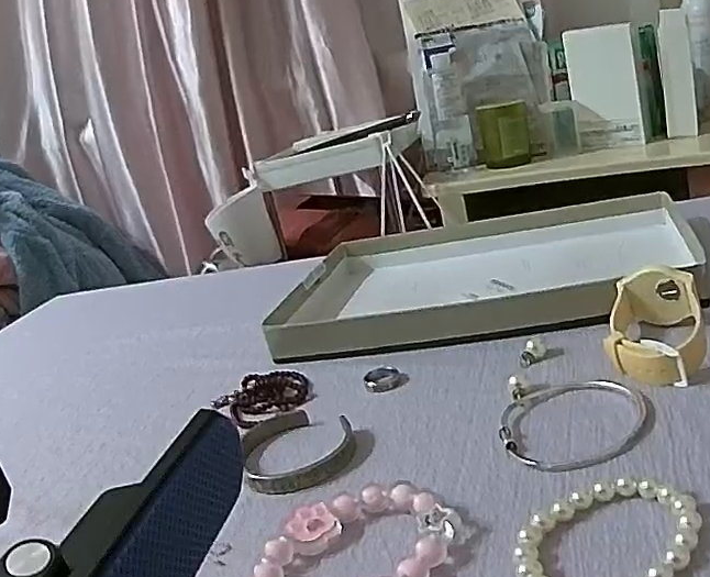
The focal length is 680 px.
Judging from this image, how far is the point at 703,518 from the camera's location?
21.8 centimetres

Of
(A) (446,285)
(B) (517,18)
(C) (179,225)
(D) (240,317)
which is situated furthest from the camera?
(C) (179,225)

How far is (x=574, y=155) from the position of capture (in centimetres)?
96.0

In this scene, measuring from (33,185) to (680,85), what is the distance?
50.94 inches

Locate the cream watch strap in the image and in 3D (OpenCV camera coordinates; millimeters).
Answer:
[654,344], at (146, 30, 311)

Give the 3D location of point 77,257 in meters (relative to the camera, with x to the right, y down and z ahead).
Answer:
(-0.557, -0.047, 1.271)

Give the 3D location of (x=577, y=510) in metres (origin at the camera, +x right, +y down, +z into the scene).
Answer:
(0.083, 0.090, 0.248)

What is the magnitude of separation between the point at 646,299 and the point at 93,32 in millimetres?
1357

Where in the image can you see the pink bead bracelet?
(363,564)

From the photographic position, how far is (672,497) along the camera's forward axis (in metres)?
0.229

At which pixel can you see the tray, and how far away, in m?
(418, 322), 0.429 m

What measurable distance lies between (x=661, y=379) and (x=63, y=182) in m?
1.518

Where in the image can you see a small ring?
[385,379]

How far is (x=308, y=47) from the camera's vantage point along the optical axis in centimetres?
129.3

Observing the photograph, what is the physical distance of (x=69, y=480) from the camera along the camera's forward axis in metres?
0.380

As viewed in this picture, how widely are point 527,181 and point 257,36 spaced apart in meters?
0.703

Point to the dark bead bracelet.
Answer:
(275, 394)

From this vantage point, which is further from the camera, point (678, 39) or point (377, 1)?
point (377, 1)

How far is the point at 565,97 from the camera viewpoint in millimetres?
1006

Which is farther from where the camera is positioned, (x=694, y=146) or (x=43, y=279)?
(x=43, y=279)

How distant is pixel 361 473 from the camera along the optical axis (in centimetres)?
32.1

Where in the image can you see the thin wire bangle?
[577,423]

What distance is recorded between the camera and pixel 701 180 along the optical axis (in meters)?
0.867
